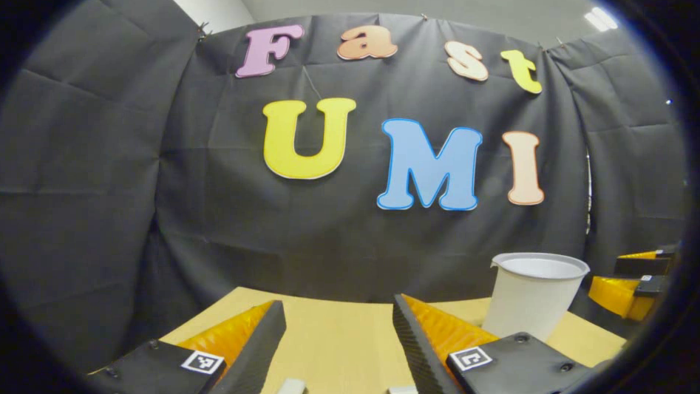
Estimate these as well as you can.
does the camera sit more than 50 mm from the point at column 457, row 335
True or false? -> True
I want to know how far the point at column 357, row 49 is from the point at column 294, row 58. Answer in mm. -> 250
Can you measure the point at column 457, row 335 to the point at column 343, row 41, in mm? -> 1031
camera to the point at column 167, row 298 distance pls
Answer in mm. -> 768
